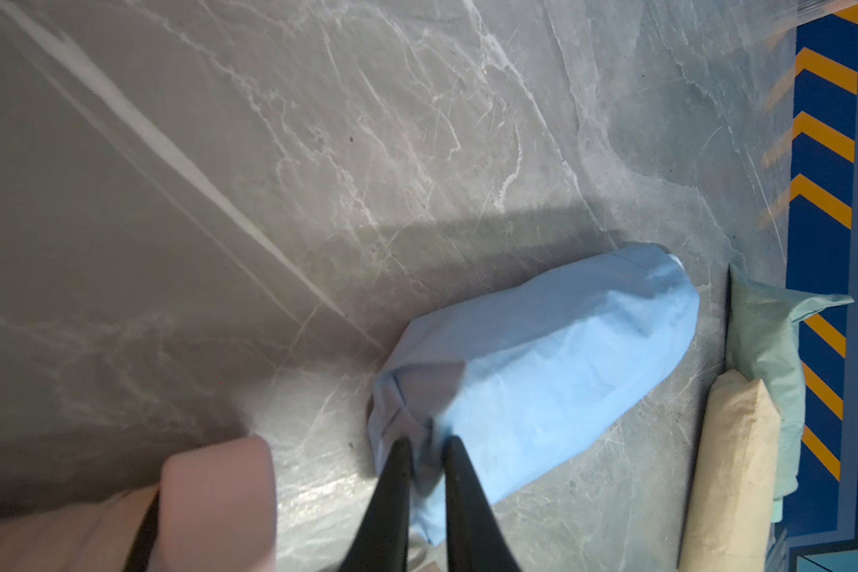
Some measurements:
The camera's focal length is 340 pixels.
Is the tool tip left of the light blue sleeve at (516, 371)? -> Yes
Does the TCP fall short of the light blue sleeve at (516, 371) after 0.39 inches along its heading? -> Yes
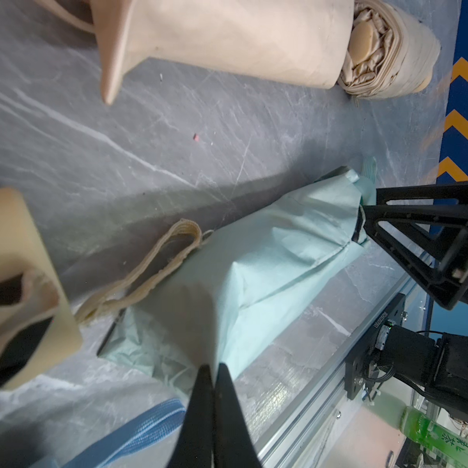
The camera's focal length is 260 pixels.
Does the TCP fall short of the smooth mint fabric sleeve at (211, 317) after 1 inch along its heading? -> No
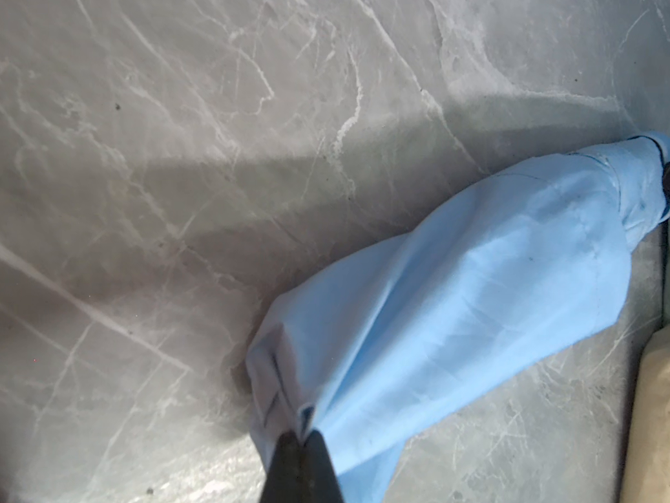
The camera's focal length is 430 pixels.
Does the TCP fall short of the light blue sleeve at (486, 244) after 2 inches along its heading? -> Yes
